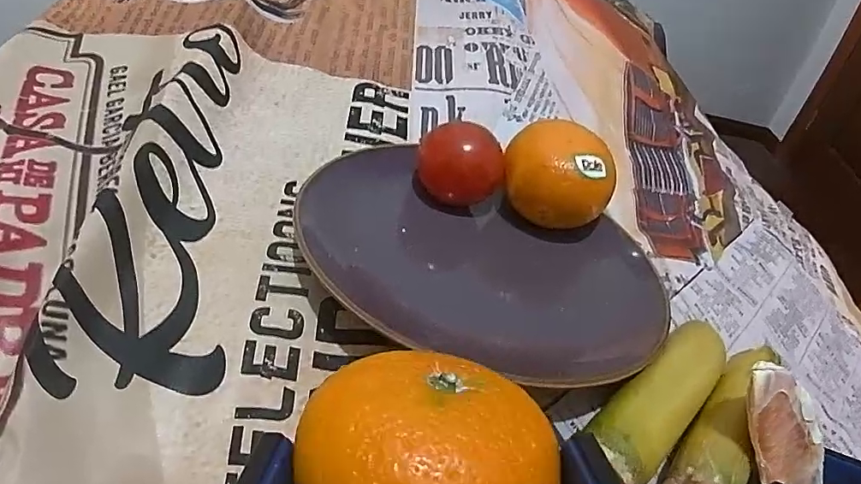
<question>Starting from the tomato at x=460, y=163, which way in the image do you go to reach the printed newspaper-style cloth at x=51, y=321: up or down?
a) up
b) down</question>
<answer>b) down</answer>
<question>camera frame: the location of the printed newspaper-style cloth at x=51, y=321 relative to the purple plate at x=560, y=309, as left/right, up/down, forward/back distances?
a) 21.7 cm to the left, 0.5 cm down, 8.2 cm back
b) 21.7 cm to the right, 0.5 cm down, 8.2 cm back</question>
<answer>a) 21.7 cm to the left, 0.5 cm down, 8.2 cm back</answer>
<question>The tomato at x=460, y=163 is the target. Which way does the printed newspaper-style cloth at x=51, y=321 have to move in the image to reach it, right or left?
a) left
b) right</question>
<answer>b) right</answer>
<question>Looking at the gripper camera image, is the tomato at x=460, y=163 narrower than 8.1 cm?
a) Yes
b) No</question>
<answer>a) Yes</answer>
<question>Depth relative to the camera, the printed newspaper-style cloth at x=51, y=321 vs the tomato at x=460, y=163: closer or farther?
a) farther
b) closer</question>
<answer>b) closer</answer>
